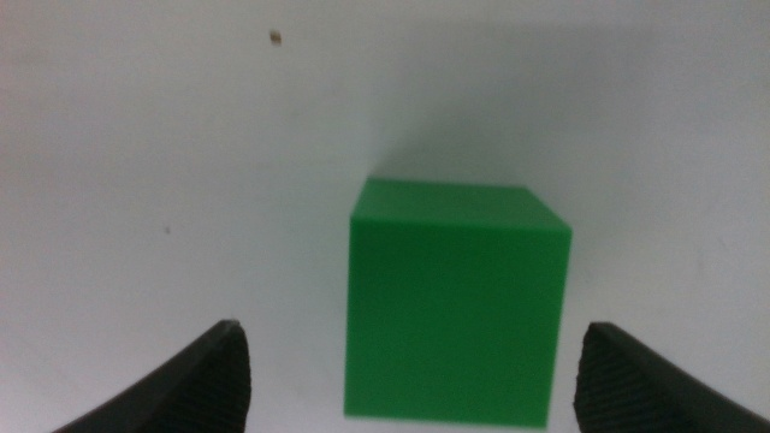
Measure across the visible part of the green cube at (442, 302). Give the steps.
Real size: about 4.9 cm
Opposite edges: (348, 296), (561, 310)
Apparent size = sqrt((561 - 348)^2 + (310 - 296)^2) = 213 px
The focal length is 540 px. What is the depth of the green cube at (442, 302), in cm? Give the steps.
Distance from the camera = focal length * real size / apparent size = 540 * 4.9 / 213 = 12.4 cm
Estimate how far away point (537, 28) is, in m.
0.155
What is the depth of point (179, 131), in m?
0.165
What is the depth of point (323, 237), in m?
0.172
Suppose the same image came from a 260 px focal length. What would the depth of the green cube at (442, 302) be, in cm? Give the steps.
Distance from the camera = focal length * real size / apparent size = 260 * 4.9 / 213 = 6.0 cm
